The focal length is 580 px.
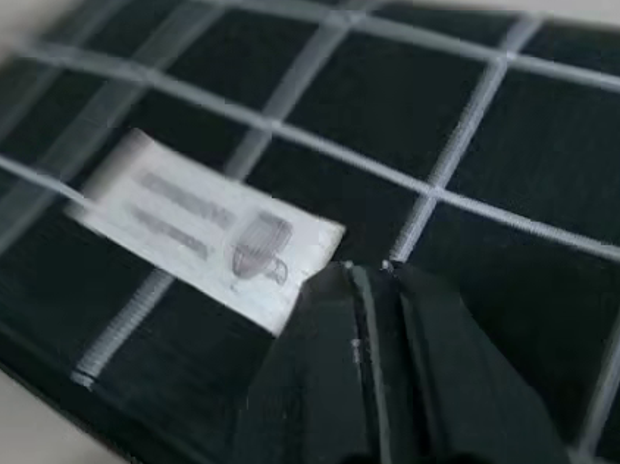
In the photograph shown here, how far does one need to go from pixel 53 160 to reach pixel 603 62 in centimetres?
13.1

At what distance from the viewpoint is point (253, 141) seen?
5.18 inches

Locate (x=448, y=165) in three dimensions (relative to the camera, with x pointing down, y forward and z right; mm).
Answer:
(-14, 117, 28)

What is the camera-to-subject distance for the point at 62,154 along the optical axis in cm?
14.9

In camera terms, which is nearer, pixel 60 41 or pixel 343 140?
pixel 343 140

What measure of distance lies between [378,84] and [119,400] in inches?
3.34

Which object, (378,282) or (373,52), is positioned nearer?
(378,282)

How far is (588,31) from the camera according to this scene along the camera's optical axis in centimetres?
12.6

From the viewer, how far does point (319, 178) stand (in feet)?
0.402

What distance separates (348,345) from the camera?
68mm

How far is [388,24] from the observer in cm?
14.0

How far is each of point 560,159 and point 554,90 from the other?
18 millimetres

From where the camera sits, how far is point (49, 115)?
15.9 centimetres

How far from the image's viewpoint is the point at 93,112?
6.03 inches

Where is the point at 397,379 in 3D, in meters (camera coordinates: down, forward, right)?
(0.017, 0.067, 0.010)

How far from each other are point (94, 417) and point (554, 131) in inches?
4.04

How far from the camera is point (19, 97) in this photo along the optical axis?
0.166 meters

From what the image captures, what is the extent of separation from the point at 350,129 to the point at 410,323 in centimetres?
6.5

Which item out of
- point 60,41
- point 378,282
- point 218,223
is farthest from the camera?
point 60,41

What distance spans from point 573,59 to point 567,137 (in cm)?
2.2

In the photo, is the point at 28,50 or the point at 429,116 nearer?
the point at 429,116

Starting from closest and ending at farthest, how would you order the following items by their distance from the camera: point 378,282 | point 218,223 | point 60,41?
point 378,282 → point 218,223 → point 60,41

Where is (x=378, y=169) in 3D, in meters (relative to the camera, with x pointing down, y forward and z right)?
(-0.013, 0.120, 0.014)
